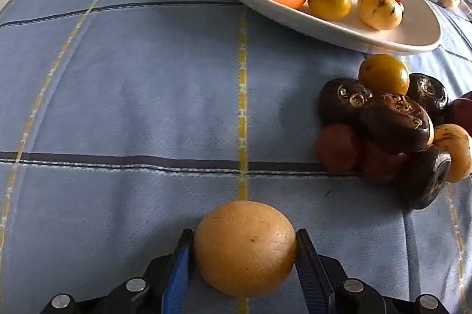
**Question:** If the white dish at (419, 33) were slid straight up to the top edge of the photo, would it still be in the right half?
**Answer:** Yes.

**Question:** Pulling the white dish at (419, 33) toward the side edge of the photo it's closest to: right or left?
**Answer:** Right.

